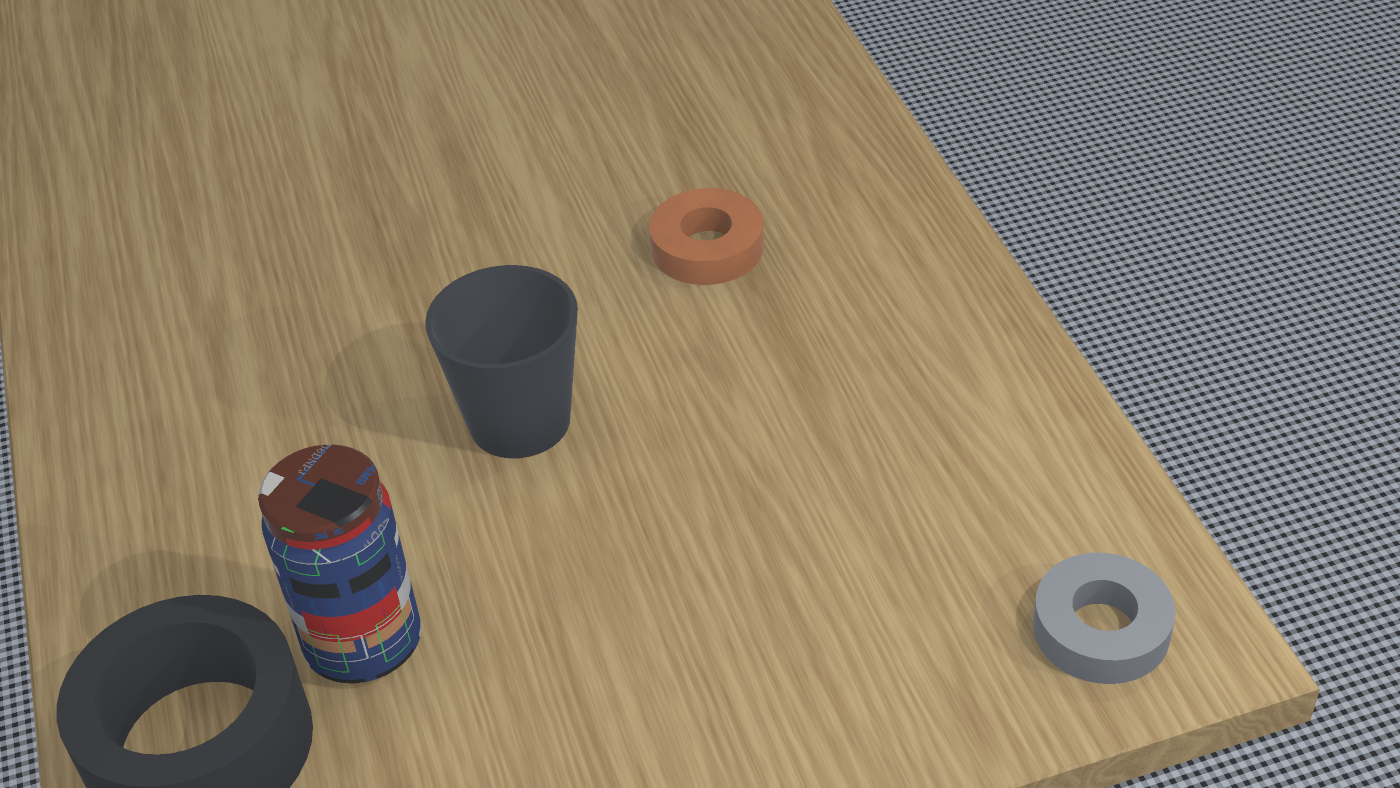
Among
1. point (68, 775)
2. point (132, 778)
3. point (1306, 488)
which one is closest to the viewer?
point (132, 778)

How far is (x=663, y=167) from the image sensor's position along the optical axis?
121.2cm

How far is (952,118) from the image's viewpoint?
8.852 ft

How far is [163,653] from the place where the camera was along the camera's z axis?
2.987 ft

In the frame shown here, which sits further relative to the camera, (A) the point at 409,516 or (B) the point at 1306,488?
(B) the point at 1306,488

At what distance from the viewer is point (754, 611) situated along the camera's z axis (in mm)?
948

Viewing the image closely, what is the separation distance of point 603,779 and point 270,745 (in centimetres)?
15.6

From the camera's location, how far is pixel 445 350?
0.98 meters

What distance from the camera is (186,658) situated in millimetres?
918

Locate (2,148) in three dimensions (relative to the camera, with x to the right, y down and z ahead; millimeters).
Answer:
(-476, -167, 1265)

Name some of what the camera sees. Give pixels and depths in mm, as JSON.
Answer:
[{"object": "cup", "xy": [503, 333], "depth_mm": 1047}]

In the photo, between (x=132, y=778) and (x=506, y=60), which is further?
(x=506, y=60)

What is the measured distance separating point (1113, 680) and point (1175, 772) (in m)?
1.06

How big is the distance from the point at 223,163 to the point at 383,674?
462mm

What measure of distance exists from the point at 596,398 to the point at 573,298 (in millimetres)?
82

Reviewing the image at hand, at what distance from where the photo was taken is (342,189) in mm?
1214

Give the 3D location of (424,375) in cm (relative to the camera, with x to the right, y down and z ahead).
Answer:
(-16.1, -1.1, 108.4)

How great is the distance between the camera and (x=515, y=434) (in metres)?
1.01
